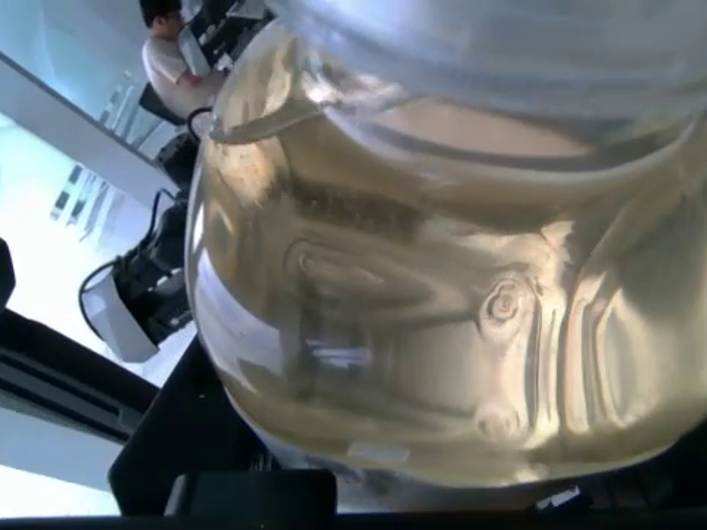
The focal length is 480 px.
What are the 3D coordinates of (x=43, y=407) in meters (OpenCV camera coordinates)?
(-0.200, 0.092, 0.316)

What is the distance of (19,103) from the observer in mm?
3134

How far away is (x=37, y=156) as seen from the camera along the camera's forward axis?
10.572 feet

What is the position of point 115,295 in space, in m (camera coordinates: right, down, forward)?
(-0.329, 0.042, 0.679)

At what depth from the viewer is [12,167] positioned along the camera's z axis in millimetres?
3113

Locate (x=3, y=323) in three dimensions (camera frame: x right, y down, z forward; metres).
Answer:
(-0.205, 0.034, 0.289)

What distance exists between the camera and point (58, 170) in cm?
330.1

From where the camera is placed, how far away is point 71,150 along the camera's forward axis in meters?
3.361

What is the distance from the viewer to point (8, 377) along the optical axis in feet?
0.974

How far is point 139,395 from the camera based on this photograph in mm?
343

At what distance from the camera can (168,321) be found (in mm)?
710

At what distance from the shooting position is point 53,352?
1.008ft
